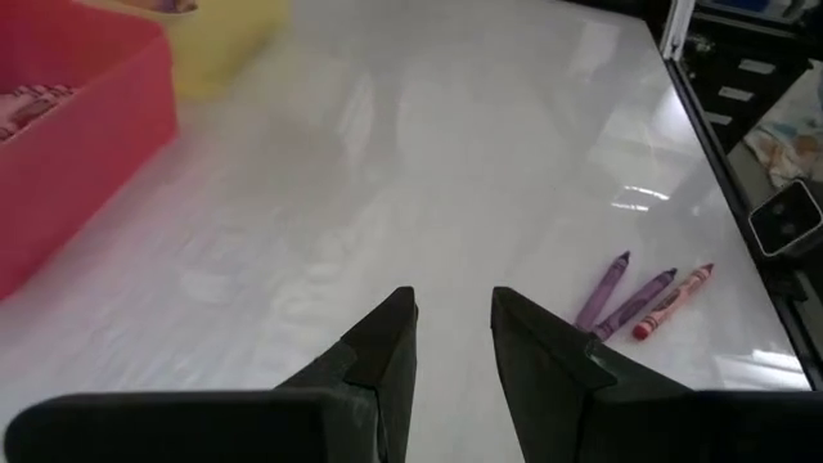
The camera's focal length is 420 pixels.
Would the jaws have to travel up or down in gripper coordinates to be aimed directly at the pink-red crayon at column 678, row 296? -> Down.
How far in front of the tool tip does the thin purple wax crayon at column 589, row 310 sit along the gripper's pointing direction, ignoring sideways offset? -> 4.8 inches.
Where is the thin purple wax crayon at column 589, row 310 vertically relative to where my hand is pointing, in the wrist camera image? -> 2.7 inches down.
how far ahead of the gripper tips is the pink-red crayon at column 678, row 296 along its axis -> 5.2 inches.
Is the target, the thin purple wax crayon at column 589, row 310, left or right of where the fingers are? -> Right.
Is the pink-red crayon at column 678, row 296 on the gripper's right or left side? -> Right.
